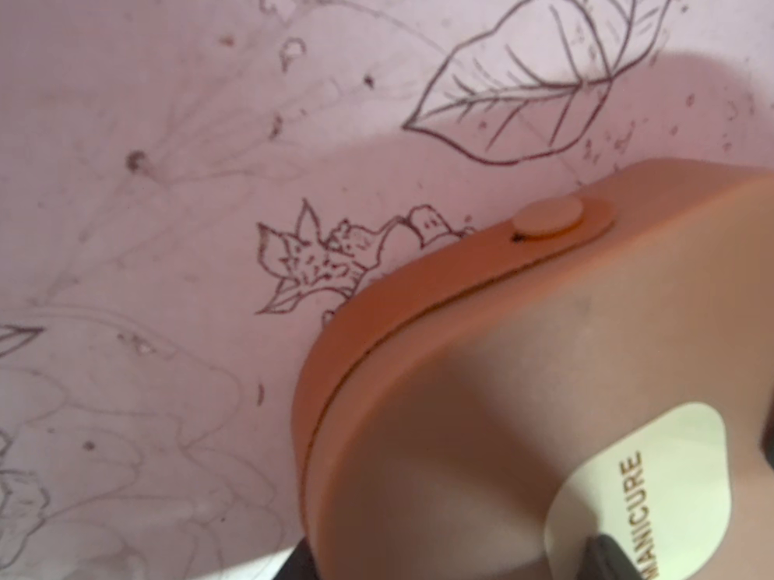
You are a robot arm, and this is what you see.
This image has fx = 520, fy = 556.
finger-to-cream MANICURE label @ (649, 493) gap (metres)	0.036
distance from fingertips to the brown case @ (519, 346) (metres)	0.046
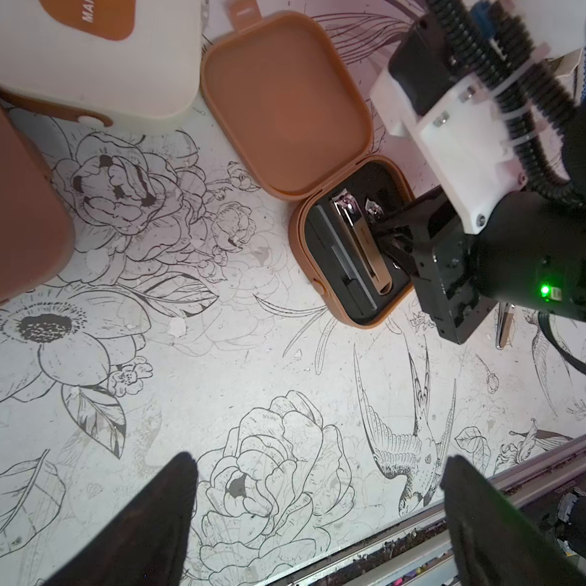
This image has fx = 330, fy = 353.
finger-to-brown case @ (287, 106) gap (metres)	0.228
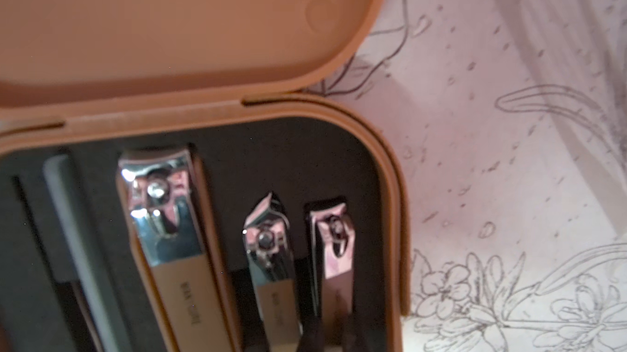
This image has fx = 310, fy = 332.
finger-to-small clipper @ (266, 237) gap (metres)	0.037
